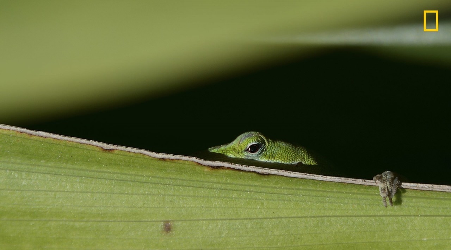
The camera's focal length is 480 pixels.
(1) Would the green lizard at (292,157) be more than 16 cm from the camera in this shot? Answer yes or no.
Solution: No.
(2) Find the depth of the spot at pixel (94,200). Give it in cm.
Solution: ~6.0 cm.
(3) distance from camera to the spot at pixel (223,183)? Give it in cm.
Solution: ~6.2 cm.
(4) How far does the camera sit from the spot at pixel (198,18)? Give it in cm.
Solution: ~6.9 cm.
(5) dist the spot at pixel (94,200) to the green lizard at (292,157)? Give it in cm.
Solution: ~6.0 cm.
(6) Camera-to-spot at pixel (381,0) range? Give it in cm.
Solution: ~6.7 cm.
